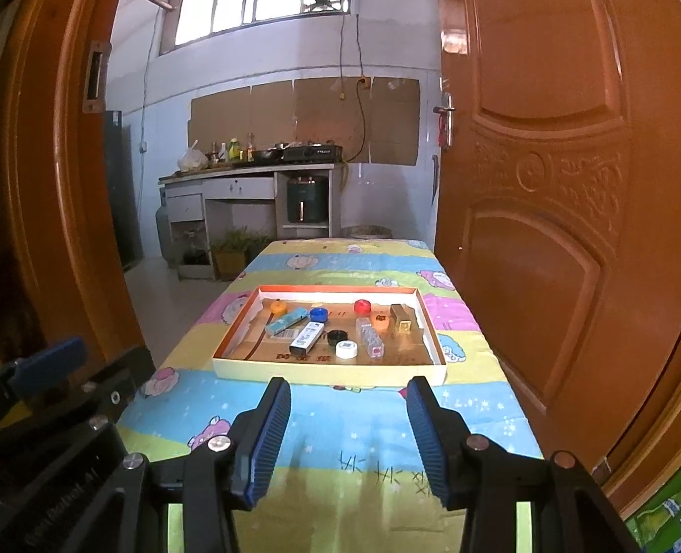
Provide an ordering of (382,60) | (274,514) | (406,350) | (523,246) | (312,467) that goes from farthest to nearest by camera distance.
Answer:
1. (382,60)
2. (523,246)
3. (406,350)
4. (312,467)
5. (274,514)

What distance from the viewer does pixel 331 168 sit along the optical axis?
1604 mm

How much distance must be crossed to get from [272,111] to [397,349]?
85.13 inches

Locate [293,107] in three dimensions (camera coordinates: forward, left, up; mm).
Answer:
(1981, 354, 1252)

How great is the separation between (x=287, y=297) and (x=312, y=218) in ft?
4.438

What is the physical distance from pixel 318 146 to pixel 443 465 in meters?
1.723

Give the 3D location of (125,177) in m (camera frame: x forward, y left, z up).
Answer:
(2.249, 2.033, 0.994)

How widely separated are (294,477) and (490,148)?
2.694ft

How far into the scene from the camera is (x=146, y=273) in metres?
2.220

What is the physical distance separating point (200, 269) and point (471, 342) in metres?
1.990

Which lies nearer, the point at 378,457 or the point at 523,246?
the point at 378,457

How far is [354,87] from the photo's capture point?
73.92 inches

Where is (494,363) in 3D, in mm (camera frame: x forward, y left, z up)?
(389, -225, -123)

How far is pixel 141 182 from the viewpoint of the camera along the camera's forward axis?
232.4 cm

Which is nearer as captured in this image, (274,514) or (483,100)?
(274,514)

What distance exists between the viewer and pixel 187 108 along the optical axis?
2.043 metres

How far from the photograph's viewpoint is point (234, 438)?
0.258 ft

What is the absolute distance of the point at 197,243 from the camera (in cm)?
199.6

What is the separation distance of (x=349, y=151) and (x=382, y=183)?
332 mm

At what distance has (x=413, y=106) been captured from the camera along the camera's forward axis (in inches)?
74.03

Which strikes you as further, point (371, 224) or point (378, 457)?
point (371, 224)

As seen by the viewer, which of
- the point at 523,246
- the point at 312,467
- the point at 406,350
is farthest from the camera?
the point at 523,246

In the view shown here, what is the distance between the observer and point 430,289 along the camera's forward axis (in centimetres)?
61.6
